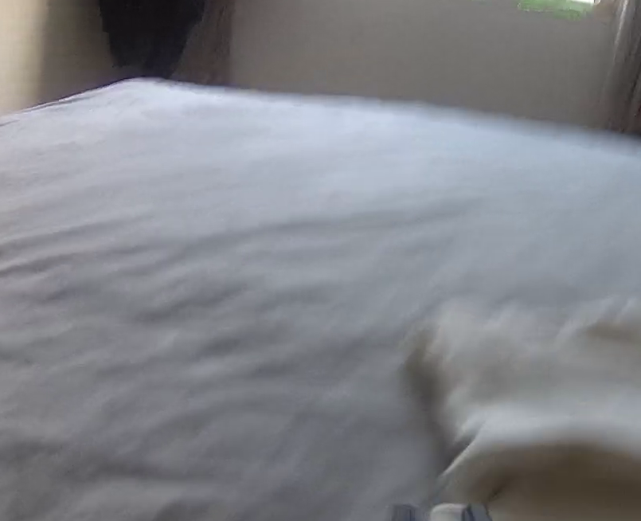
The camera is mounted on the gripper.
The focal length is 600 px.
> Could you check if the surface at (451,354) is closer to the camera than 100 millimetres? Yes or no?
no
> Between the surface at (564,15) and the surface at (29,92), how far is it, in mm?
They're about 2083 millimetres apart.
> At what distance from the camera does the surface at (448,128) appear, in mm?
About 1081 millimetres.
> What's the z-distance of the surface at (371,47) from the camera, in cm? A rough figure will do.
240 centimetres or so.
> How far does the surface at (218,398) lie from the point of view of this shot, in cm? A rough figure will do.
The camera is 24 centimetres from the surface at (218,398).
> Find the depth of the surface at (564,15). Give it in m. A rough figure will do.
Close to 2.13 metres.
